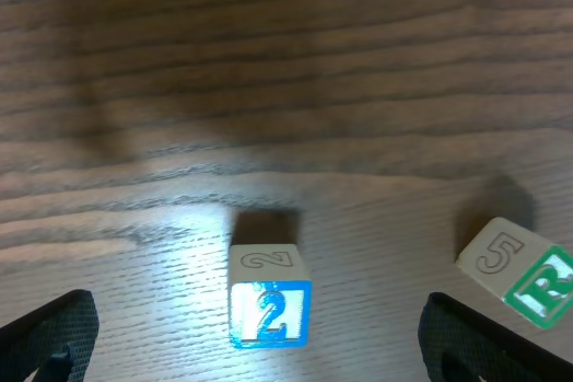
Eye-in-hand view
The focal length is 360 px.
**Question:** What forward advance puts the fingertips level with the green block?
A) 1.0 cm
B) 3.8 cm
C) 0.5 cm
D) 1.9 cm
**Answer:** B

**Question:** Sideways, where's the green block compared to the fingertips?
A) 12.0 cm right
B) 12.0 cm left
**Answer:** A

